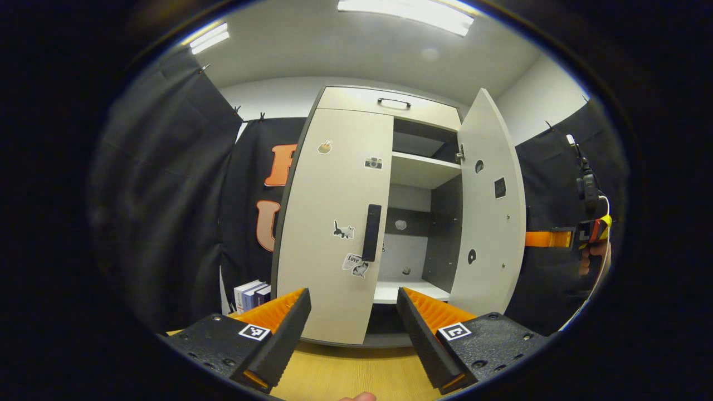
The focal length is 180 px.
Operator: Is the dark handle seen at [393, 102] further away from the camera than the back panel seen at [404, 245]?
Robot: Nope
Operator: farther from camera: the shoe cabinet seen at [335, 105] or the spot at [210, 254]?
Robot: The spot at [210, 254]
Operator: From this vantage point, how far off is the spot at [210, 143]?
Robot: About 28.2 inches
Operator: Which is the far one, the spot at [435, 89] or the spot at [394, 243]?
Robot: The spot at [435, 89]
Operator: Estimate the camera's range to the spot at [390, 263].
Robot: About 28.4 inches
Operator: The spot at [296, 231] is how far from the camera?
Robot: About 16.7 inches
